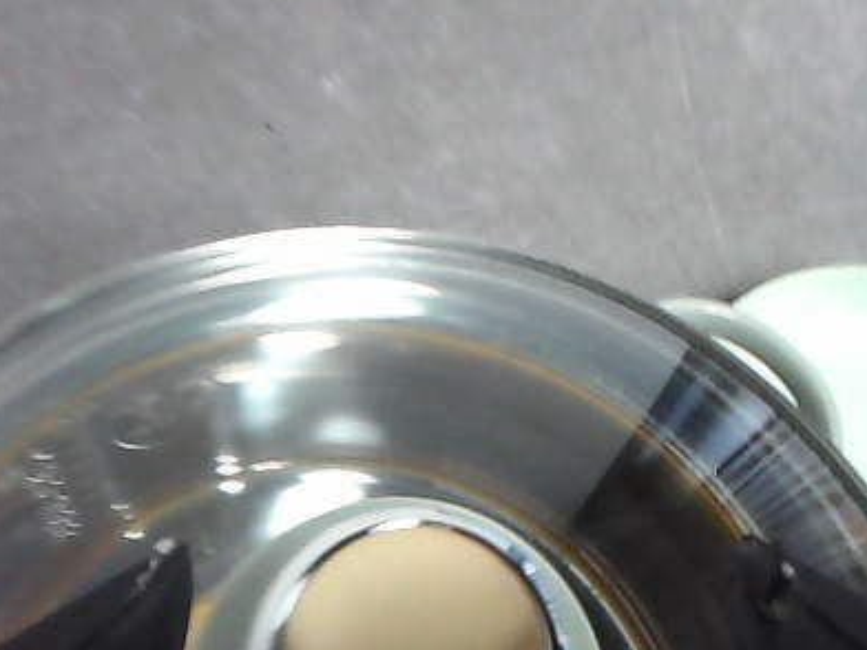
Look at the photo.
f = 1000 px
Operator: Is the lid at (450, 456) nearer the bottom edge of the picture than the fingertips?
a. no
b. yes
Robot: a.
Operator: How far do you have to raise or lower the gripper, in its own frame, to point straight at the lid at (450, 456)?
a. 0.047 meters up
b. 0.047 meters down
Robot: b.
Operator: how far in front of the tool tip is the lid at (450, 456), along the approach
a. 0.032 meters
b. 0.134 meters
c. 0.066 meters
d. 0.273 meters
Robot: b.
